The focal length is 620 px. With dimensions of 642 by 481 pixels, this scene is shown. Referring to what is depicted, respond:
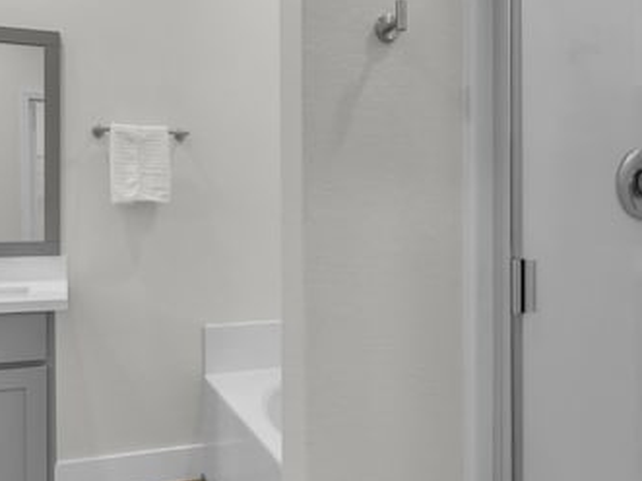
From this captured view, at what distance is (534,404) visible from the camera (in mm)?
1086

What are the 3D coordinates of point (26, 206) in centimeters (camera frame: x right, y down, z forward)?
(-117, -14, 235)

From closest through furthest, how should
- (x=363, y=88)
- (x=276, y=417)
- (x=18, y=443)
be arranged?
1. (x=363, y=88)
2. (x=18, y=443)
3. (x=276, y=417)

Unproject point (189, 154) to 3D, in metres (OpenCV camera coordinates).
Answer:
(-0.57, -0.37, 2.61)

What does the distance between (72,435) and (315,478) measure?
179 cm

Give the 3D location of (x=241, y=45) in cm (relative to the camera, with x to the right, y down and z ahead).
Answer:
(-36, -87, 268)

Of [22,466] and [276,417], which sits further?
[276,417]

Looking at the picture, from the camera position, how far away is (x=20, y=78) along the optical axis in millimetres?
2333

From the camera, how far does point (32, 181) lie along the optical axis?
7.72ft

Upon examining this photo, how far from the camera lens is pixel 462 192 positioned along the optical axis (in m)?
1.12

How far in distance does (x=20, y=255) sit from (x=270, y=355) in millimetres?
1136

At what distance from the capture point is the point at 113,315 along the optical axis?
98.8 inches

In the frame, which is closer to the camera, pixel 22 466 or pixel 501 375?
pixel 501 375

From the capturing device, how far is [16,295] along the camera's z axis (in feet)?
6.81

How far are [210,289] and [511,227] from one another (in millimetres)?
1801

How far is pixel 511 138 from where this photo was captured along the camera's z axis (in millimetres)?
1067

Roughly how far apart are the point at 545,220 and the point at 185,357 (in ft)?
6.30

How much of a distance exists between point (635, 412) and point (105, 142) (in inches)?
82.2

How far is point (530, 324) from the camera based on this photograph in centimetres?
108

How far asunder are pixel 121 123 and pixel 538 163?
6.19 ft

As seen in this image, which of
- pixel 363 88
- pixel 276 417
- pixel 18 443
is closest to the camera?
pixel 363 88

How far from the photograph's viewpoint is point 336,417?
106 centimetres

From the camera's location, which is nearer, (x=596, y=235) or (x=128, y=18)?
(x=596, y=235)
